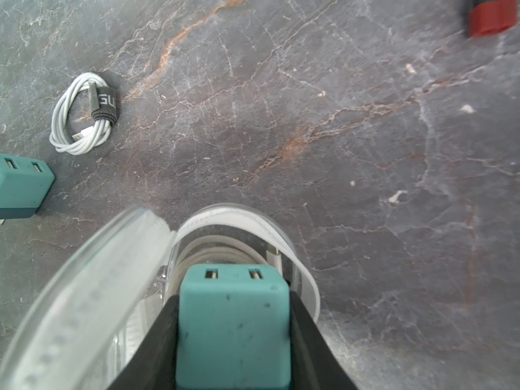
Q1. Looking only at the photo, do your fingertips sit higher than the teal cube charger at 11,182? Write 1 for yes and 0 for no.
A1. 0.

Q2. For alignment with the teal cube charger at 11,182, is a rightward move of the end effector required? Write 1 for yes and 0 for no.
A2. 0

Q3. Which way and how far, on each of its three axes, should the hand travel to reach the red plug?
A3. Right 0.110m, up 0.109m, forward 0.053m.

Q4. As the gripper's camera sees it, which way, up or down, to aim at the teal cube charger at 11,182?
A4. Up.

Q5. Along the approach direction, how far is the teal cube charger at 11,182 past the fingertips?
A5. 0.088m.

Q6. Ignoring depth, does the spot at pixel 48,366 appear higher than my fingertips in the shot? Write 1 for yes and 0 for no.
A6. 0.

